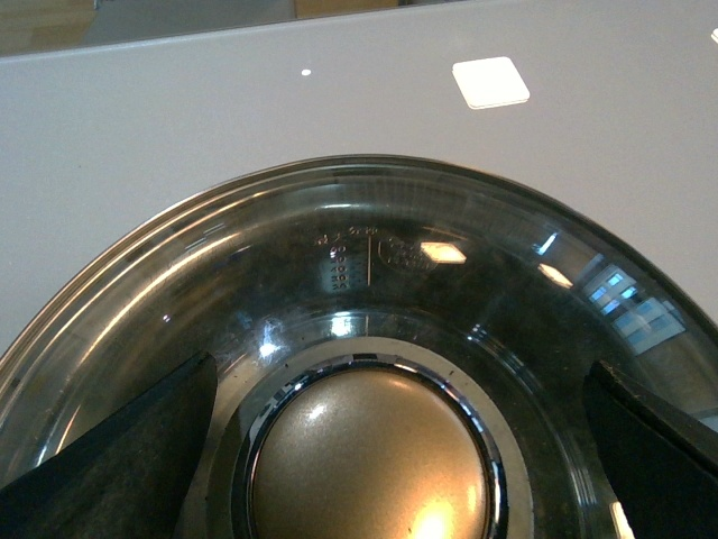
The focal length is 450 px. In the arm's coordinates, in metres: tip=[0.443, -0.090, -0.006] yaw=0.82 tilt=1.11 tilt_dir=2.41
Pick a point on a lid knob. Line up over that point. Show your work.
Lid knob: pixel (370, 460)
Going straight down, the gripper lands at: (397, 370)
Offset right in the image ≈ -0.006 m
Offset up in the image ≈ -0.021 m
Image right, in the arm's axes = (cos(yaw), sin(yaw)) = (cos(0.82), sin(0.82)) = (0.682, 0.731)
Image up, in the arm's axes = (-sin(yaw), cos(yaw)) = (-0.731, 0.682)
Move = offset right × image right + offset up × image up = -0.006 × (0.682, 0.731) + (-0.021) × (-0.731, 0.682) = (0.011, -0.019) m
Goal = tip + move = (0.443, -0.090) + (0.011, -0.019) = (0.454, -0.109) m
Length of the move = √(0.011² + (-0.019)²) = 0.022 m
Lined up to begin with (within 0.02 m)? 0.022 ≥ 0.02, so no
